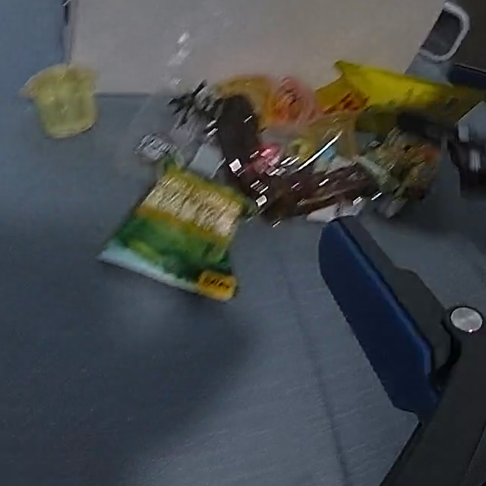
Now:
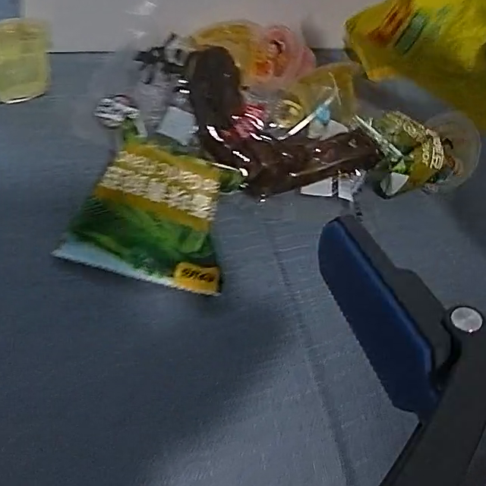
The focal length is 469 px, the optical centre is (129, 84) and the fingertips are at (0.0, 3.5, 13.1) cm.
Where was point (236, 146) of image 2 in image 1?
[255, 178]
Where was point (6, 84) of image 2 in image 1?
[57, 121]
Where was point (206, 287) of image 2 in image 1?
[224, 293]
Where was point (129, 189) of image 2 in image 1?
[166, 209]
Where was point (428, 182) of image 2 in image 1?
[419, 199]
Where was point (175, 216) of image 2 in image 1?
[202, 233]
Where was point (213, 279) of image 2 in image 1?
[230, 287]
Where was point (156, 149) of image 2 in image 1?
[190, 178]
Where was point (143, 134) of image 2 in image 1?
[180, 165]
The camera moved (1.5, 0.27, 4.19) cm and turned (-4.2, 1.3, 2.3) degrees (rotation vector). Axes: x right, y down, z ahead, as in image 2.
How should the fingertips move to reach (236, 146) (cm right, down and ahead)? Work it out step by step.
In image 1: (255, 178)
Lens distortion: small
With the camera's turn undone = (255, 178) rotated by (4.2, -1.3, -2.3) degrees = (245, 137)
Parallax in x = 245 − 236 = 9 px, too small to triangulate
Estimated depth ≈ 21.6 cm
Right of the camera = (x − centre x) × depth / focal length = (236 − 129) × 21.6 / 469 = 4.9 cm
Down from the camera = (y − centre y) × depth / focal length = (146 − 84) × 21.6 / 469 = 2.9 cm
From the fingertips = (right, down, depth) − fingertips = (4.9, 2.9, 21.6) − (0.0, 3.5, 13.1) = (4.9, -0.6, 8.5) cm
Between the fingers? no
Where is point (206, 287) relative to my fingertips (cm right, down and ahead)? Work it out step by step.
In image 1: (224, 293)
Lens distortion: too large to triangulate
Estimated depth ≈ 17.9 cm
Right of the camera ≈ 3.2 cm
Down from the camera ≈ 8.4 cm
From the fingertips = (right, down, depth) − fingertips = (3.2, 8.4, 17.9) − (0.0, 3.5, 13.1) = (3.2, 4.9, 4.8) cm
Between the fingers? no
